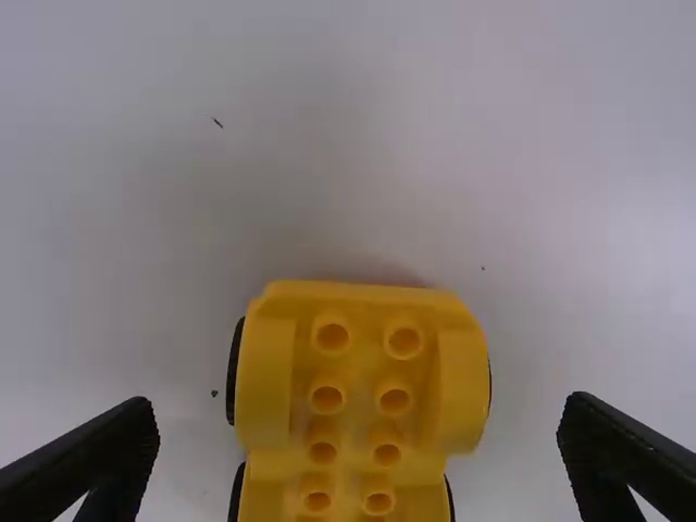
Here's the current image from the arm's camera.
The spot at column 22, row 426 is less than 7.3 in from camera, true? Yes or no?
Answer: yes
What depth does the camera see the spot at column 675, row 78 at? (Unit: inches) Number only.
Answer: 4.1
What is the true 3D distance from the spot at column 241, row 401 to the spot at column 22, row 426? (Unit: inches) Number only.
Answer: 3.3
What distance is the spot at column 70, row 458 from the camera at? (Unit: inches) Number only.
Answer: 2.7
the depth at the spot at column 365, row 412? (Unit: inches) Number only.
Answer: 3.9
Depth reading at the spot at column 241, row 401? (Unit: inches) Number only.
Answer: 3.4
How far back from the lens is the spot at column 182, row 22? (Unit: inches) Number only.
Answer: 3.6
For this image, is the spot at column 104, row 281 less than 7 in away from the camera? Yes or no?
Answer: yes
